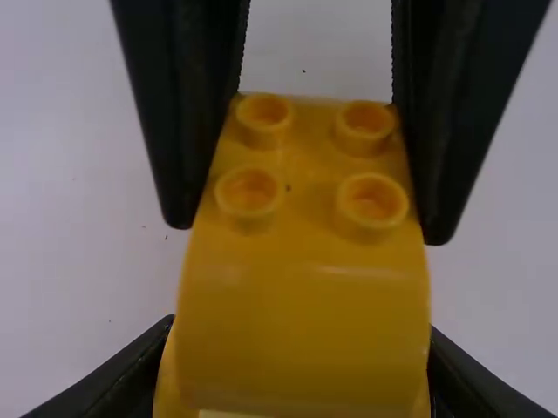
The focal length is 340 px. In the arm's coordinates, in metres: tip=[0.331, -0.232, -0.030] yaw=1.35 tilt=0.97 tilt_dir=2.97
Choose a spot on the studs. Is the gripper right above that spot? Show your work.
Studs: pixel (372, 202)
Where the gripper would land: (288, 335)
Error right in the picture ≈ 0.017 m
Error up in the picture ≈ 0.010 m
Picture right, in the arm's axes = (cos(yaw), sin(yaw)) = (cos(1.35), sin(1.35)) = (0.219, 0.976)
Picture up, in the arm's axes = (-sin(yaw), cos(yaw)) = (-0.976, 0.219)
Move = error right · picture right + error up · picture up = 0.017 · (0.219, 0.976) + 0.010 · (-0.976, 0.219) = (-0.006, 0.019) m
New position = tip + move = (0.331, -0.232) + (-0.006, 0.019) = (0.325, -0.213) m
Length of the move = √((-0.006)² + 0.019²) = 0.01992 m
Lined up (within 0.02 m)? 0.01992 < 0.02, so yes
